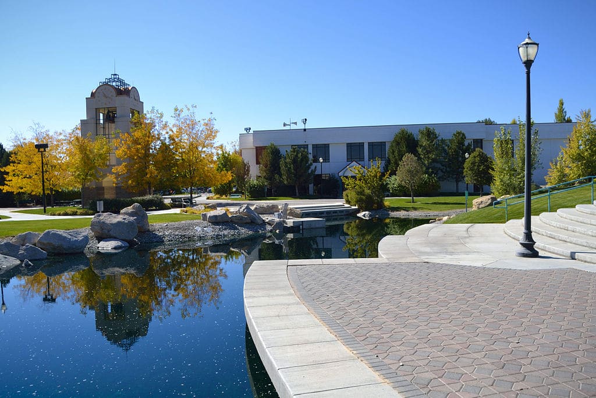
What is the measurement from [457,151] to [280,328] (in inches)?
1895

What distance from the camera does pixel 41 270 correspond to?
531 inches

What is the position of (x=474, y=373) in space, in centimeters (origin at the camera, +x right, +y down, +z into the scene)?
(172, 171, 434)

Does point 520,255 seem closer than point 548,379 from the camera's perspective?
No

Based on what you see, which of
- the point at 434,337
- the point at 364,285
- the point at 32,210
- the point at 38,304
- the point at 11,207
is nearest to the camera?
the point at 434,337

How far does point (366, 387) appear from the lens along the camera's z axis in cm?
412

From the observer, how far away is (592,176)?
1536 centimetres

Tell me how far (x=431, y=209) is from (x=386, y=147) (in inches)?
838

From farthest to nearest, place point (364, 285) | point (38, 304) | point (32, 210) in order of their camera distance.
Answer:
point (32, 210) → point (38, 304) → point (364, 285)

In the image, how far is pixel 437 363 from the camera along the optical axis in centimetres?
459

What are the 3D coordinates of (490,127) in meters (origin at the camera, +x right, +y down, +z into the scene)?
(23.08, -8.52, 53.25)

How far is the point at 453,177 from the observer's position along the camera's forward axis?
5044 centimetres

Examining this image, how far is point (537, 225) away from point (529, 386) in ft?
36.9

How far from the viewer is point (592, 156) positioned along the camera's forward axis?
26281 mm

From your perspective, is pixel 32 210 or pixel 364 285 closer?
pixel 364 285

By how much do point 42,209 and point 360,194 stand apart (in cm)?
2374

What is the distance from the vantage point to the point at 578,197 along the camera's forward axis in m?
18.4

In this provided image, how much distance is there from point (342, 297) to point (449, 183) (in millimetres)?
48566

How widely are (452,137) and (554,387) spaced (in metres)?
50.9

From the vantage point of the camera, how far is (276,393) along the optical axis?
208 inches

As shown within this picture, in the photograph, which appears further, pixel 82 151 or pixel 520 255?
pixel 82 151

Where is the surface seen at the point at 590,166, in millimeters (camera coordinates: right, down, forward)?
(17268, -1890, 26203)

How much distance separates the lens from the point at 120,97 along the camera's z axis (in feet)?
128
